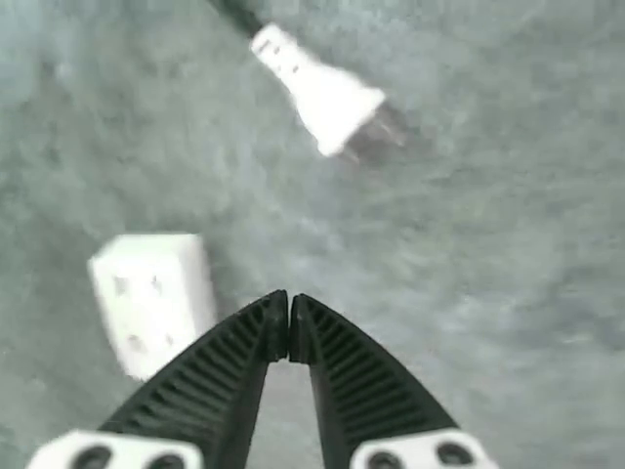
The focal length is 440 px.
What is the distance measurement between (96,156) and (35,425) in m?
0.12

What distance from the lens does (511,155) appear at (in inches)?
5.56

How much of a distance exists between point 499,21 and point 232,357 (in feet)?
0.39

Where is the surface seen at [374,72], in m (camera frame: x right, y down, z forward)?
(0.016, -0.050, 0.136)

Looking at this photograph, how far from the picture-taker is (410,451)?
0.07 metres

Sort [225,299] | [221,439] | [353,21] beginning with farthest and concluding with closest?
[225,299] > [353,21] > [221,439]

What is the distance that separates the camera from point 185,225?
15.3 centimetres

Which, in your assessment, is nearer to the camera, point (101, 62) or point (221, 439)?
point (221, 439)

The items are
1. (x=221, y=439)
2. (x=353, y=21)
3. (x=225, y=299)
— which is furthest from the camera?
(x=225, y=299)

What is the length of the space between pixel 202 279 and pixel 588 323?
0.14 m

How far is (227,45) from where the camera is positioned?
0.445 ft

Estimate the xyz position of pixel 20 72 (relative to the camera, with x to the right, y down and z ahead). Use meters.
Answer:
(-0.097, -0.052, 0.141)

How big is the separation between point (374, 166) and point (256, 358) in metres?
0.07

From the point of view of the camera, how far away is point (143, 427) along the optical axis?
0.08 meters

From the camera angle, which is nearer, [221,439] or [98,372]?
[221,439]

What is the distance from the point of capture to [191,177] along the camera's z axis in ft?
0.49

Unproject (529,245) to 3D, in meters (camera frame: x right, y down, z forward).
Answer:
(0.070, 0.004, 0.149)

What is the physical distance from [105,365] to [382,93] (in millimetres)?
144

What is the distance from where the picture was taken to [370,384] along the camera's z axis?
0.09 meters

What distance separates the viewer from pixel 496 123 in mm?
139

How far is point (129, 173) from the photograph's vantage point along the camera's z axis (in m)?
0.15

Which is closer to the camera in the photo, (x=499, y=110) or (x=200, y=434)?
(x=200, y=434)

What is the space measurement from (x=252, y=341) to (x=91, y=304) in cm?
9.1
